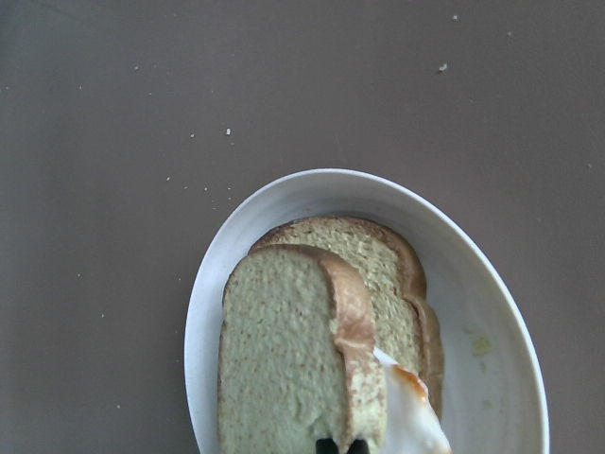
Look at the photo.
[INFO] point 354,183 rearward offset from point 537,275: 1 inch
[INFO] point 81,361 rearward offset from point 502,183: 10 inches
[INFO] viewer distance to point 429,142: 8 inches
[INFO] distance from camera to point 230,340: 8 inches
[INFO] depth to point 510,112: 7 inches
